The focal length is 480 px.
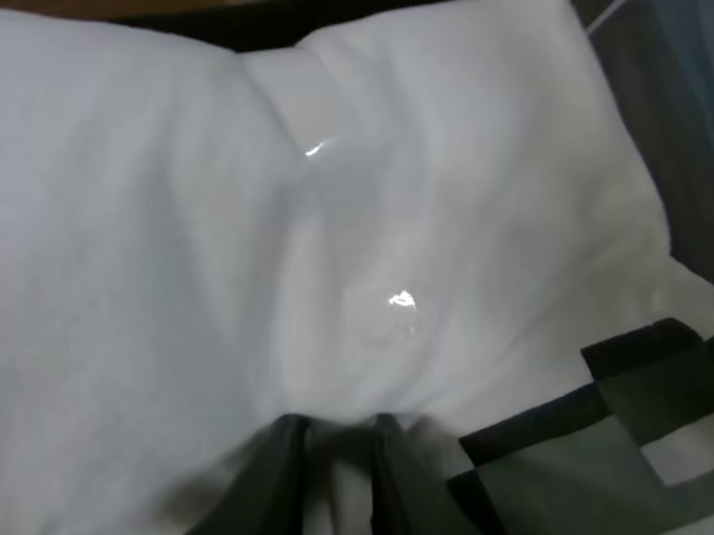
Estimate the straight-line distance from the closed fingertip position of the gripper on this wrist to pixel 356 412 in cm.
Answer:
1.0

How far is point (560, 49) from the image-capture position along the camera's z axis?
0.125 m

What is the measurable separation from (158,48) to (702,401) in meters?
0.153

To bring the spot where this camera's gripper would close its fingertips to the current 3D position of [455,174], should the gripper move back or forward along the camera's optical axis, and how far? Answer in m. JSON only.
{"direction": "forward", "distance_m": 0.019}

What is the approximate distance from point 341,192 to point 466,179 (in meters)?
0.030

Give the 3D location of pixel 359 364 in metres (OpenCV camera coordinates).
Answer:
(0.000, 0.021, 0.105)

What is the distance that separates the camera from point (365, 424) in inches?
4.08

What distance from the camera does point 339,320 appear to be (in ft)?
0.351

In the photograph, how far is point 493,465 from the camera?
0.347 ft

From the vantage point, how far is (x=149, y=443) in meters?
0.095

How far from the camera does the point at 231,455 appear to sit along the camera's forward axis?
0.324 ft

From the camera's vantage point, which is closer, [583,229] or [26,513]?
[26,513]

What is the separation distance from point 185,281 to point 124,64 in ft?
0.172

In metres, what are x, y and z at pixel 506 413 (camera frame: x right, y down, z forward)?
(0.033, 0.032, 0.107)

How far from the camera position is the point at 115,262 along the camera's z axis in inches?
3.98

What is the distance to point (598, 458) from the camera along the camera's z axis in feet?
0.357

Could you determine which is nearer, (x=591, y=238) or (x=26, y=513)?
(x=26, y=513)

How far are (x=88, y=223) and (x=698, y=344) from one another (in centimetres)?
14.3

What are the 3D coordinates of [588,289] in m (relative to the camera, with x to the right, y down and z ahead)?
(0.055, 0.005, 0.115)

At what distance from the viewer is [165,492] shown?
95 millimetres

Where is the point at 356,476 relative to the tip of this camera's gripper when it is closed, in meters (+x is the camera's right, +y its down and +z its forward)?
(0.004, 0.010, 0.006)

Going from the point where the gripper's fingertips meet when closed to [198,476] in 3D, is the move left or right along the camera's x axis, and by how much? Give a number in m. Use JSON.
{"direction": "left", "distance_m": 0.028}

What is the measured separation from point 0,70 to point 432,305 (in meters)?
0.111

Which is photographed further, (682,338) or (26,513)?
(682,338)

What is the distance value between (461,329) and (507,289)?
14mm
